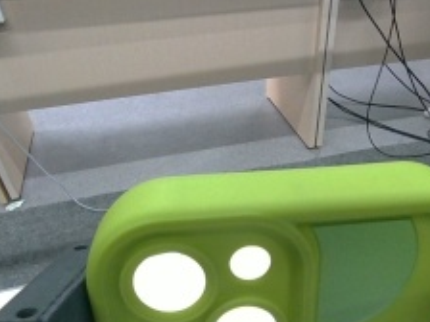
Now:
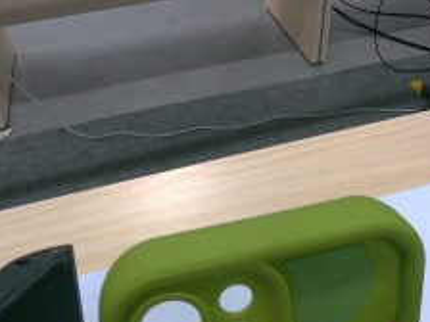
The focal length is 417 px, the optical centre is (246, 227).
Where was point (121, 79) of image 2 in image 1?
[131, 157]
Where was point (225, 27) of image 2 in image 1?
[229, 113]
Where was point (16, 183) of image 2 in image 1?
[23, 252]
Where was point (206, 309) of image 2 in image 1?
moved
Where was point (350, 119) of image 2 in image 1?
hidden
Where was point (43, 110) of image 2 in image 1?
[55, 183]
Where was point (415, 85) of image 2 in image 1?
hidden
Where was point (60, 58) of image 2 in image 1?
[75, 136]
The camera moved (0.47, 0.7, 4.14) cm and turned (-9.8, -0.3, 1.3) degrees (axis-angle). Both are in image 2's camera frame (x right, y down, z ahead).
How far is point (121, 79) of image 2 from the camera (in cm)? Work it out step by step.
Match in image 1: (131, 157)
Lens distortion: small
Corrected for the turn = (131, 157) rotated by (9.8, 0.3, -1.3) degrees = (126, 84)
Disparity in x = 126 - 121 = 5 px, too small to triangulate
Estimated depth ~ 162.0 cm
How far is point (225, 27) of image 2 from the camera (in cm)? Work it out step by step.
Match in image 1: (229, 113)
Lens distortion: small
Corrected for the turn = (229, 113) rotated by (9.8, 0.3, -1.3) degrees = (227, 32)
Disparity in y = 32 - 27 = 5 px, too small to triangulate
Estimated depth ~ 186.1 cm
